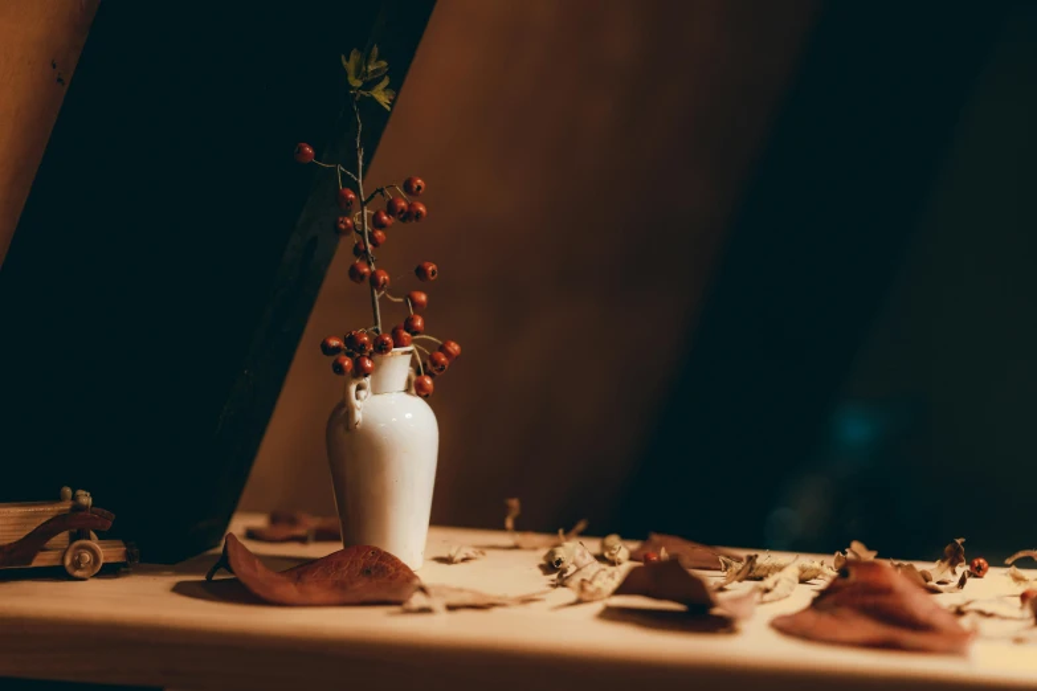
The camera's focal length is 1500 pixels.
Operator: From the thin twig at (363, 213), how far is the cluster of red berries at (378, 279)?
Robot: Approx. 35mm
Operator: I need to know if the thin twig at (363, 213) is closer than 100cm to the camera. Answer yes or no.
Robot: Yes
